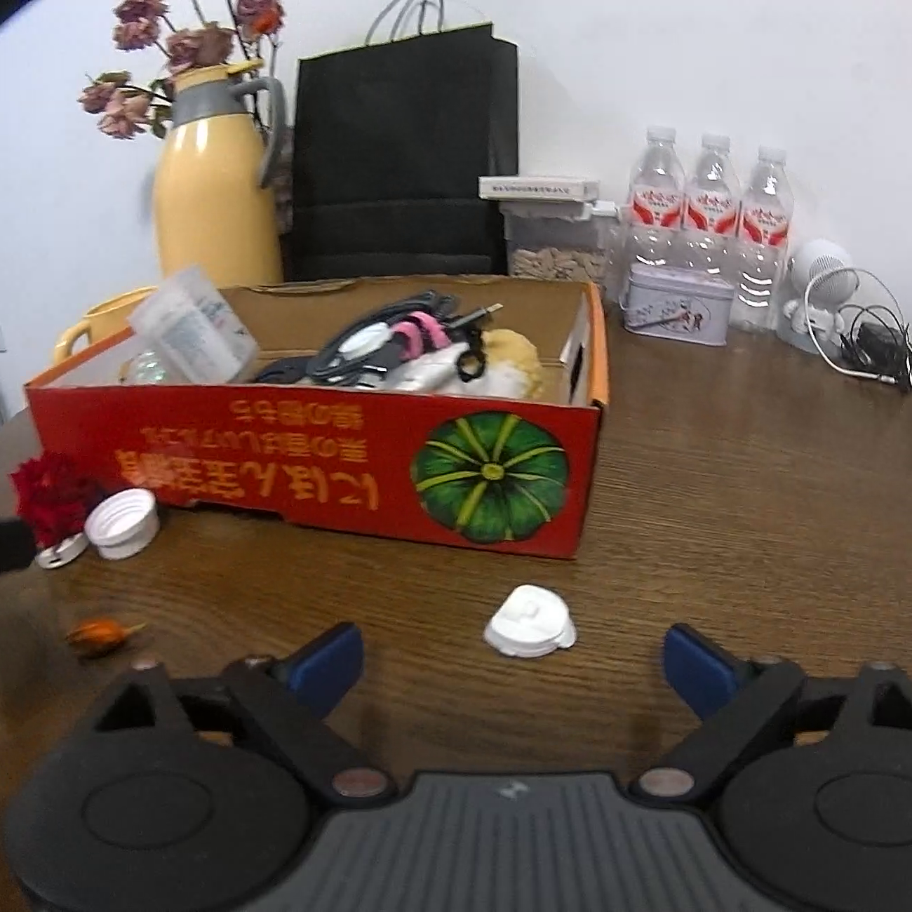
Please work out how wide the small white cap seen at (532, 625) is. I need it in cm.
I'd say 2.6 cm.

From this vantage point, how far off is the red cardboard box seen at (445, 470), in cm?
The red cardboard box seen at (445, 470) sits about 19.7 cm away.

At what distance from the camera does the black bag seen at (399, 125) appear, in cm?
Approximately 43.9 cm.

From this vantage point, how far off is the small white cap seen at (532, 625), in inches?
Its depth is about 7.1 in.

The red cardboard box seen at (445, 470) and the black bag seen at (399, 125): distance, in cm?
Somewhere around 47.2 cm.

